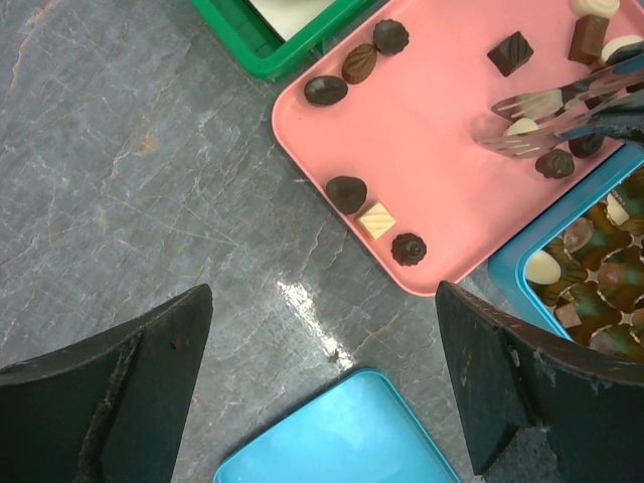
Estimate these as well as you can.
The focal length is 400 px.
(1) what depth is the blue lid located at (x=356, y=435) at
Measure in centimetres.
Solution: 35.2cm.
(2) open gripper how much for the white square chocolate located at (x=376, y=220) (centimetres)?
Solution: 2.4cm.
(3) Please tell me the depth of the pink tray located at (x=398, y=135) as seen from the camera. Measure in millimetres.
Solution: 343mm.
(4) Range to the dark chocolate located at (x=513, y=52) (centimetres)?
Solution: 32.8cm.
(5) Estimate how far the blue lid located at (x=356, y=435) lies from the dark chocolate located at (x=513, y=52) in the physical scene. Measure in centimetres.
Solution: 35.7cm.
